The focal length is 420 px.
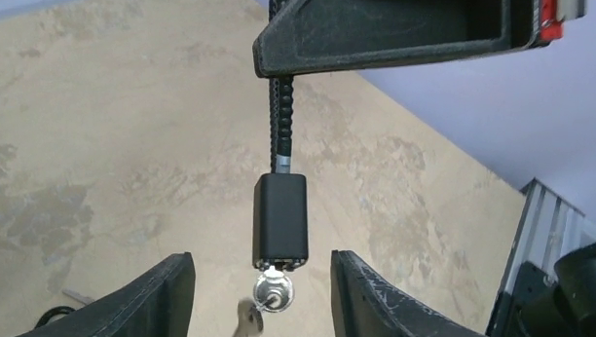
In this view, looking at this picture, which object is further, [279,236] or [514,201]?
[514,201]

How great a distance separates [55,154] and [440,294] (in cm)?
45.9

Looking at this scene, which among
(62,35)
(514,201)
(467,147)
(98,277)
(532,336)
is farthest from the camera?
(467,147)

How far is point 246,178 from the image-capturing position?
0.50 meters

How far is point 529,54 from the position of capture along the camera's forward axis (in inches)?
24.62

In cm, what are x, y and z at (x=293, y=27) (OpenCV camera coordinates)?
(-0.2, -4.5, 13.7)

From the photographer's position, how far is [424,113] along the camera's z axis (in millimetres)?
752

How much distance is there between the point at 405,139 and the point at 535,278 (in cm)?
26.7

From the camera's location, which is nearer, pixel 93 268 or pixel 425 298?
pixel 93 268

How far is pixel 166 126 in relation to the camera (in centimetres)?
50.9

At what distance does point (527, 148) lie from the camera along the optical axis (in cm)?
69.8

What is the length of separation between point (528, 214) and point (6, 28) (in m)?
0.78

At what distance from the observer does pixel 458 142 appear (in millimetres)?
744

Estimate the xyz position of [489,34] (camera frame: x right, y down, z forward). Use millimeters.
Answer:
(62, -44, 140)

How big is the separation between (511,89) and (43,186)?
0.65 m

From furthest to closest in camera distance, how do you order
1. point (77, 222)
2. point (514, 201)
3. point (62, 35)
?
1. point (514, 201)
2. point (62, 35)
3. point (77, 222)

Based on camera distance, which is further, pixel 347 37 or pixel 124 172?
pixel 124 172

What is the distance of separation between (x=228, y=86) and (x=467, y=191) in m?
0.39

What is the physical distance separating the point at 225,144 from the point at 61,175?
0.19m

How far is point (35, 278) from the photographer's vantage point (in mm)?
346

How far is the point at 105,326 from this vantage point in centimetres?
7.9

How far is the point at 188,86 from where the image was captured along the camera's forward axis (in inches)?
22.36

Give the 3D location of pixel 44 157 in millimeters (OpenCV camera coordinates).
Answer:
(-262, -12, 422)
